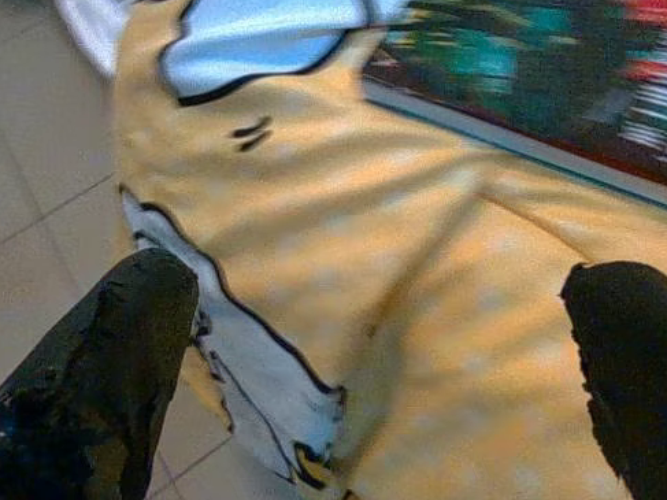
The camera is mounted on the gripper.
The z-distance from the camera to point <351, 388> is 242 mm.
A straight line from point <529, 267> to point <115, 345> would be 161 mm long.
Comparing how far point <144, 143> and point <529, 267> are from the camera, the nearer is point <529, 267>.
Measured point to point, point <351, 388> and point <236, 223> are 90 mm apart.
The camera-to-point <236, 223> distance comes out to 253 mm.
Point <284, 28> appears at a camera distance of 245 mm.
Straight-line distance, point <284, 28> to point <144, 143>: 97 mm.
